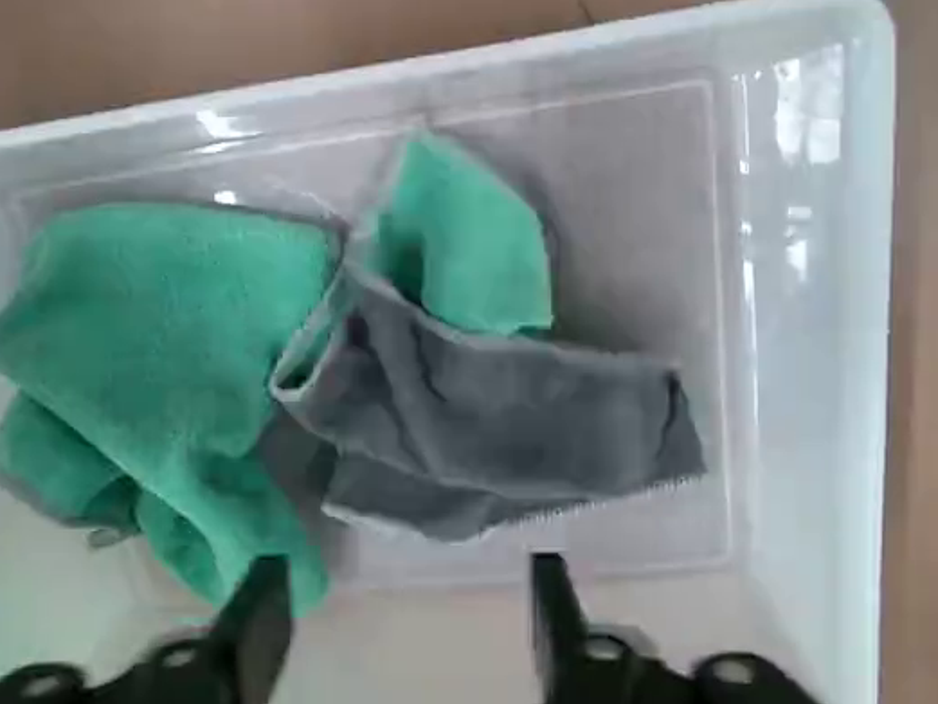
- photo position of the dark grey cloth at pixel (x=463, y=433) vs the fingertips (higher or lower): higher
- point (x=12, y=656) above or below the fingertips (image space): below
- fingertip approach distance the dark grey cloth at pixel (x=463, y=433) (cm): 10.6
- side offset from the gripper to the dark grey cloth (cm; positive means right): 1.2
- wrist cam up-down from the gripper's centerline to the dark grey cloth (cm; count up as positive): 0.5
